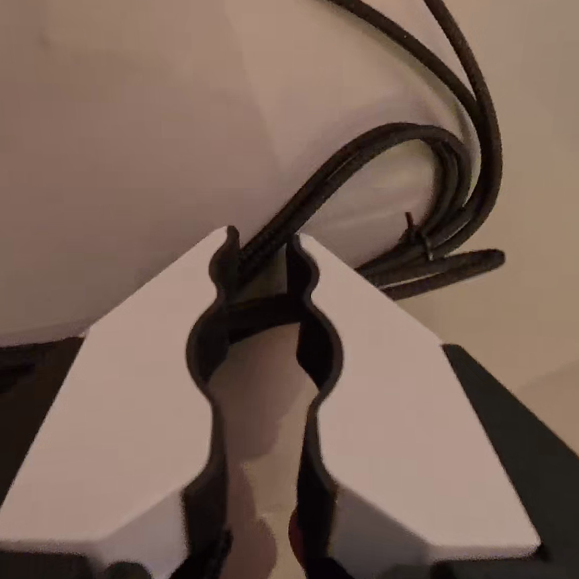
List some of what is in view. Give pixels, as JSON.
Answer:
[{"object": "bundled black cables", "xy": [451, 191]}]

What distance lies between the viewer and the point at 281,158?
158 millimetres

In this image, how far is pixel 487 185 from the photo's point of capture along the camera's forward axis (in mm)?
172

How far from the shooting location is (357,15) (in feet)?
0.523

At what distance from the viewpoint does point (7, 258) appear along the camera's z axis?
0.137m

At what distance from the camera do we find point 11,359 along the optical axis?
134 millimetres

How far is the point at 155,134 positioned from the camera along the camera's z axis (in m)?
0.147
